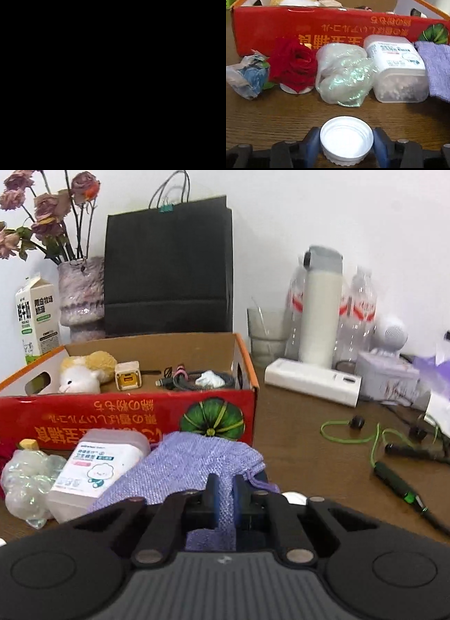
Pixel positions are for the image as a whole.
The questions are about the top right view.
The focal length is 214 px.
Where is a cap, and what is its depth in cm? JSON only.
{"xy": [346, 141], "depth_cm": 14.8}
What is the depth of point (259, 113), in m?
0.191
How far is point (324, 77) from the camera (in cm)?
19.8
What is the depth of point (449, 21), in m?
0.295
